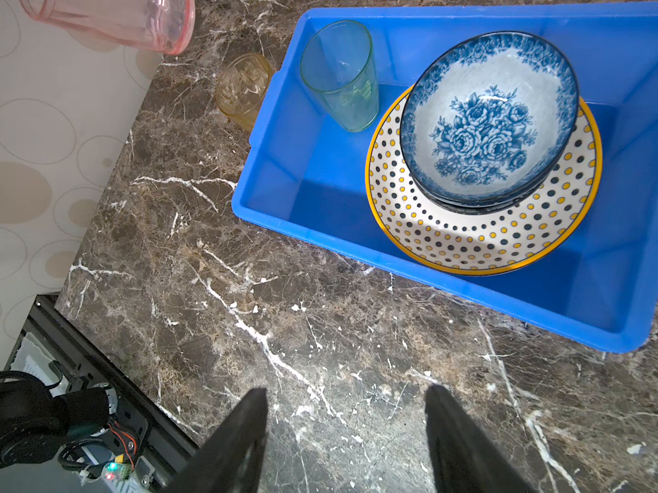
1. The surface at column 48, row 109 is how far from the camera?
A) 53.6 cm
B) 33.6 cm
A) 53.6 cm
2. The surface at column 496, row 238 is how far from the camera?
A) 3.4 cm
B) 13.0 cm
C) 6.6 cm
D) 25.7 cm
D) 25.7 cm
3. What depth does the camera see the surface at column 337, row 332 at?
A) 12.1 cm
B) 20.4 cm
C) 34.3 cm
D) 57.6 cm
C) 34.3 cm
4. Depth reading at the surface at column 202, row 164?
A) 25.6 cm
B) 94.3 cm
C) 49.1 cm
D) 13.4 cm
C) 49.1 cm
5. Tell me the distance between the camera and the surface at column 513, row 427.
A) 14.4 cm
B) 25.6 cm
B) 25.6 cm
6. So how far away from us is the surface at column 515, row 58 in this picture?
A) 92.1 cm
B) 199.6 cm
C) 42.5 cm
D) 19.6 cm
D) 19.6 cm
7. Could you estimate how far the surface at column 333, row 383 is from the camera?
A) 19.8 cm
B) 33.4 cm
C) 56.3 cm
B) 33.4 cm
